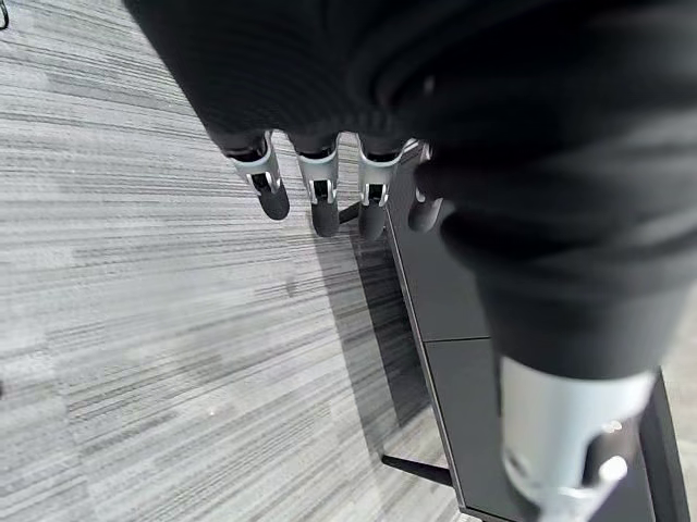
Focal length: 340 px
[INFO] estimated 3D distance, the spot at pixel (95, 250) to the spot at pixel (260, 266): 28.1 centimeters
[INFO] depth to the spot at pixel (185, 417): 57.7 centimeters
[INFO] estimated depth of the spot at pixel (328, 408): 79.8 centimeters
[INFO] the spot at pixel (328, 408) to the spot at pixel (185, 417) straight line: 32.0 centimeters
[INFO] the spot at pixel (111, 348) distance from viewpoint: 52.1 centimeters
